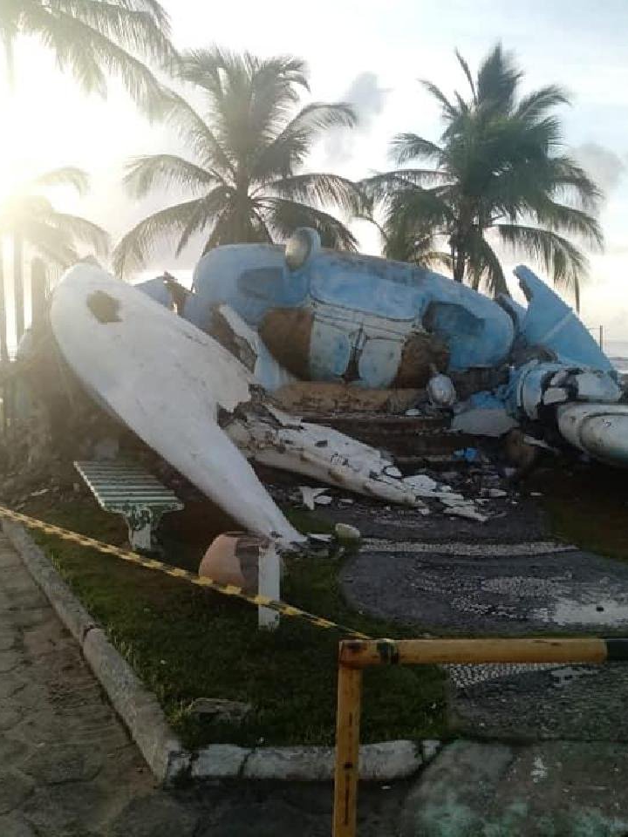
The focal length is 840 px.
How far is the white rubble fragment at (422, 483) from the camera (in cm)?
895.3
